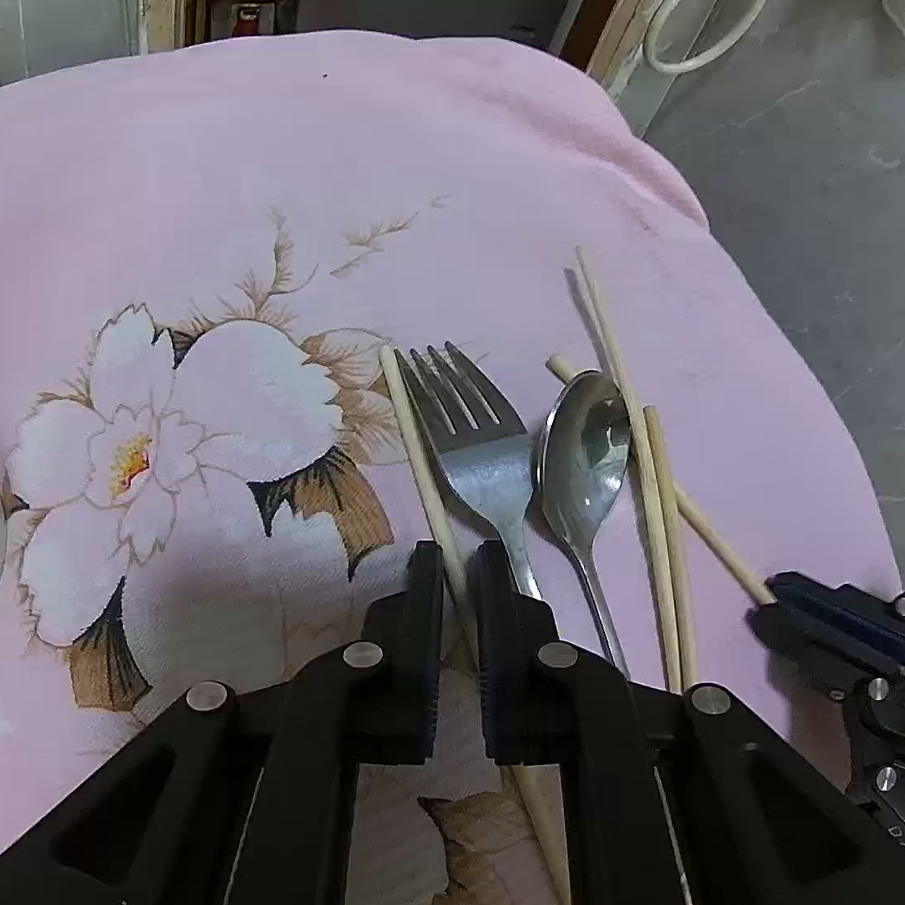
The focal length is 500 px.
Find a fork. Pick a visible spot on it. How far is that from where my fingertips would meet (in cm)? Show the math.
Where the fingertips would meet: pixel (451, 559), depth ≈ 13.1 cm
Fork: pixel (479, 439), depth ≈ 12.9 cm
Ahead = object depth - fingertip depth = 12.9 - 13.1 = -0.2 cm
Right of the fingertips ≈ 0.7 cm
Down from the fingertips ≈ -3.2 cm
Distance = sqrt(ahead^2 + right^2 + down^2) = sqrt((-0.2)^2 + 0.7^2 + (-3.2)^2) = 3.3 cm
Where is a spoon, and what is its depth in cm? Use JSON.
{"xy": [583, 454], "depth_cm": 12.5}
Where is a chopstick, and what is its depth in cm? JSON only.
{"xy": [547, 830], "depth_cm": 9.0}
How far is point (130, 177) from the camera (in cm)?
15.3
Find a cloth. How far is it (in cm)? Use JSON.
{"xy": [138, 280], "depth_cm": 13.3}
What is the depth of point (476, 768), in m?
0.095
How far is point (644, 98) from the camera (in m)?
0.707
